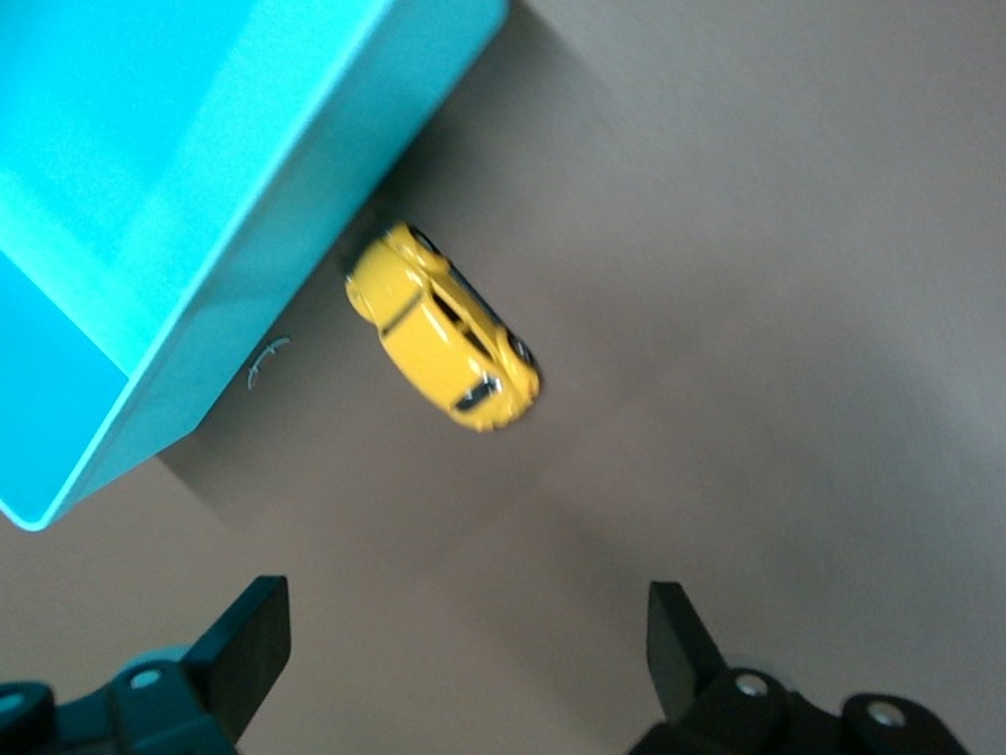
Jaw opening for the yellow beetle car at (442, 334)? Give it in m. About 0.052 metres
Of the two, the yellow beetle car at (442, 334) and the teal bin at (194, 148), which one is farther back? The teal bin
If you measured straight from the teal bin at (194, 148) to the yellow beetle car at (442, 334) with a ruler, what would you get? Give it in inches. About 6.8 inches
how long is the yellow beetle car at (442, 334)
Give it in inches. About 4.2 inches
